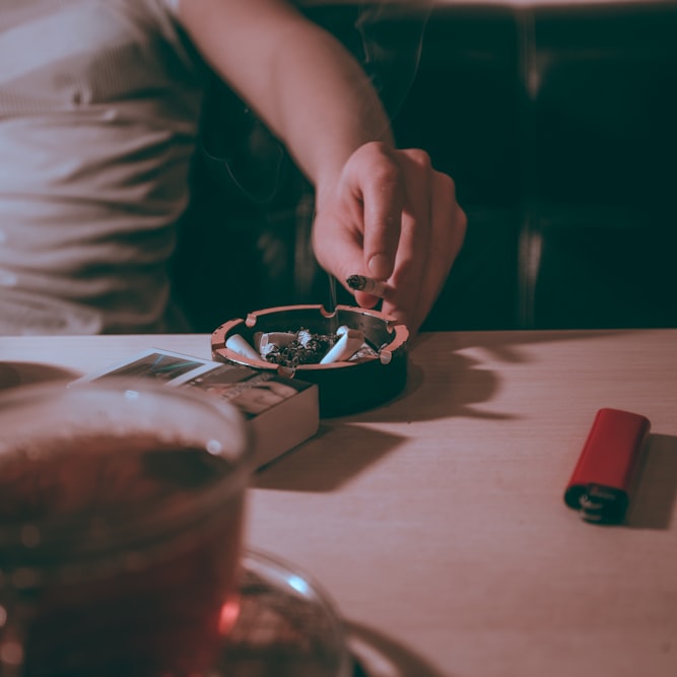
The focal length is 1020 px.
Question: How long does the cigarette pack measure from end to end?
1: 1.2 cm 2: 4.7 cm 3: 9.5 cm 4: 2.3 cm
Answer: 3: 9.5 cm

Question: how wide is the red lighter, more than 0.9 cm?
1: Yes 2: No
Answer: 1: Yes

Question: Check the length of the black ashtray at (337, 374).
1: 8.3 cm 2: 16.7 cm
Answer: 1: 8.3 cm

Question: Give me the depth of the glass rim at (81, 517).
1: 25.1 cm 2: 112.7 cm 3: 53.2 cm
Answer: 1: 25.1 cm

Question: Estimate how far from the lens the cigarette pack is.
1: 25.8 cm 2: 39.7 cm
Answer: 2: 39.7 cm

